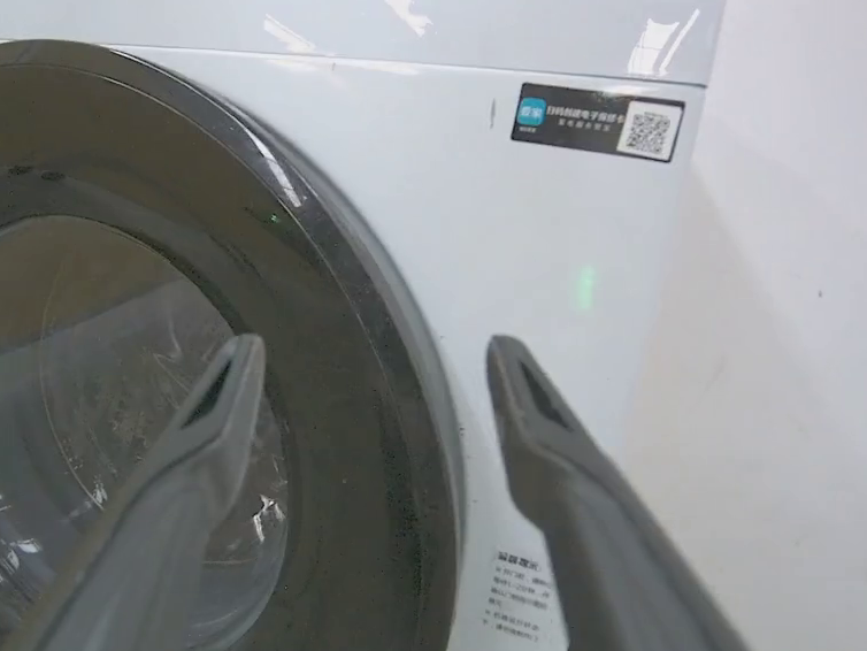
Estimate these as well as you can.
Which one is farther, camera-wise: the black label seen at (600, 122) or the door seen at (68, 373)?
the door
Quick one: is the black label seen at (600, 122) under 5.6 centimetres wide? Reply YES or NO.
YES
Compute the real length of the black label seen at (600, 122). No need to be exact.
roughly 7 centimetres
